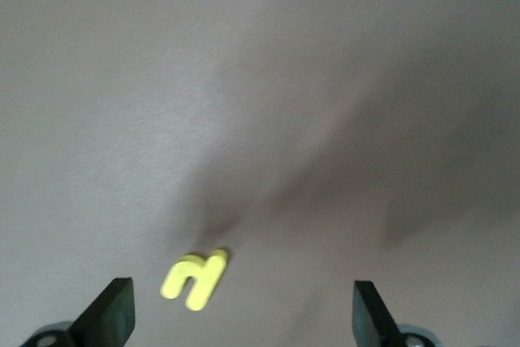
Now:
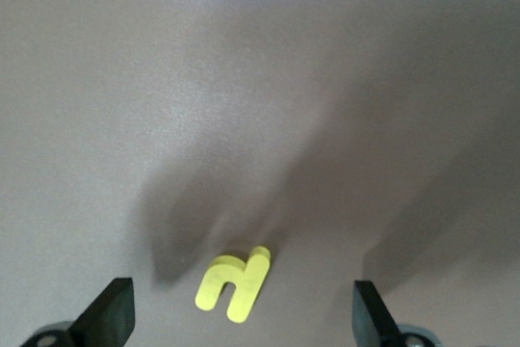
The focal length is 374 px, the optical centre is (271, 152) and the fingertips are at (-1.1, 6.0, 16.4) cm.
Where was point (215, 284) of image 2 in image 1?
[179, 278]
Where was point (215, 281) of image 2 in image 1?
[180, 275]
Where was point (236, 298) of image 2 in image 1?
[196, 290]
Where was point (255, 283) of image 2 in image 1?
[212, 278]
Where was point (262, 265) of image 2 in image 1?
[218, 264]
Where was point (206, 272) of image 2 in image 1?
[173, 267]
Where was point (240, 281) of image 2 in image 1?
[200, 276]
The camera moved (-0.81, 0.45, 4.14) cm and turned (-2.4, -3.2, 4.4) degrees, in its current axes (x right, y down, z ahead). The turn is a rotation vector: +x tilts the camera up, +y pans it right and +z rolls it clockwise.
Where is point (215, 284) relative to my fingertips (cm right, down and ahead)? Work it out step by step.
In image 1: (179, 278)
Lens distortion: small
Without the rotation = (179, 278) rotated by (2.4, 3.2, -4.4) degrees = (211, 265)
Shift in y = 265 − 284 = -19 px
Pixels from centre = 265 − 152 = 113 px
Depth = (focal length × move down − pixels from centre × move ahead) ÷ shift = (374 × 0.45 − 113 × 4.14) ÷ (-19) = (168.3 − 467.82) ÷ (-19) = -299.52 ÷ (-19) = 15.8 cm
Right of the camera = (x − centre x) × depth ÷ focal length = (215 − 271) × 15.8 ÷ 374 = -2.4 cm
Down from the camera = (y − centre y) × depth ÷ focal length = (284 − 152) × 15.8 ÷ 374 = 5.6 cm
From the fingertips = (right, down, depth) − fingertips = (-2.4, 5.6, 15.8) − (-1.1, 6.0, 16.4) = (-1.3, -0.4, -0.6) cm
Between the fingers? yes
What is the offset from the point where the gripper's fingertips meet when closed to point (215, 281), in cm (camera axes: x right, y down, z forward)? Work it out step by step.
In image 1: (180, 275)
Lens distortion: small
Without the rotation = (180, 275) rotated by (2.4, 3.2, -4.4) degrees = (212, 262)
Shift in y = 262 − 281 = -19 px
Pixels from centre = 262 − 152 = 110 px
Depth = (focal length × move down − pixels from centre × move ahead) ÷ shift = (374 × 0.45 − 110 × 4.14) ÷ (-19) = (168.3 − 455.4) ÷ (-19) = -287.1 ÷ (-19) = 15.1 cm
Right of the camera = (x − centre x) × depth ÷ focal length = (215 − 271) × 15.1 ÷ 374 = -2.3 cm
Down from the camera = (y − centre y) × depth ÷ focal length = (281 − 152) × 15.1 ÷ 374 = 5.2 cm
From the fingertips = (right, down, depth) − fingertips = (-2.3, 5.2, 15.1) − (-1.1, 6.0, 16.4) = (-1.2, -0.8, -1.3) cm
Between the fingers? yes
